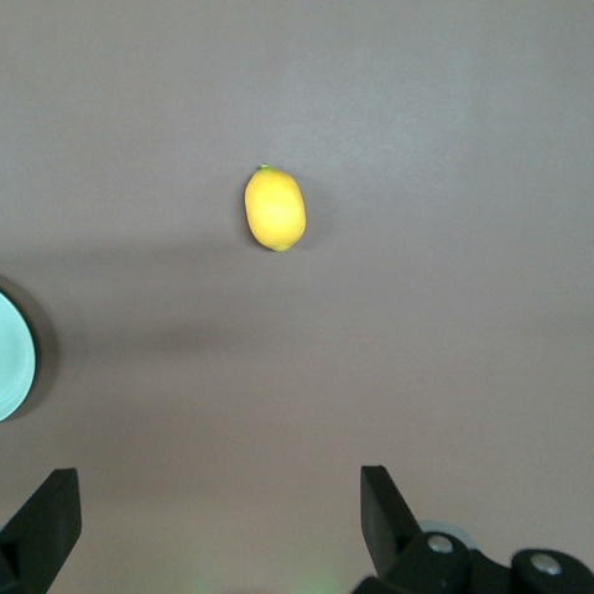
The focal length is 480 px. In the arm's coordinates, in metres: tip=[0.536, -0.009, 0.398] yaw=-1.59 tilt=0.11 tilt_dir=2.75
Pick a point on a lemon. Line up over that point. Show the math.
Lemon: pixel (272, 197)
Going straight down, the gripper lands at: (254, 274)
Error right in the image ≈ 0.020 m
Error up in the image ≈ 0.087 m
Image right, in the arm's axes = (cos(yaw), sin(yaw)) = (cos(-1.59), sin(-1.59)) = (-0.019, -1.000)
Image up, in the arm's axes = (-sin(yaw), cos(yaw)) = (1.000, -0.019)
Move = error right * image right + error up * image up = 0.020 * (-0.019, -1.000) + 0.087 * (1.000, -0.019) = (0.087, -0.022) m
New position = tip + move = (0.536, -0.009) + (0.087, -0.022) = (0.623, -0.031) m
Length of the move = sqrt(0.087^2 + (-0.022)^2) = 0.090 m
Already lined up (within 0.02 m)? 0.090 >= 0.02, so no
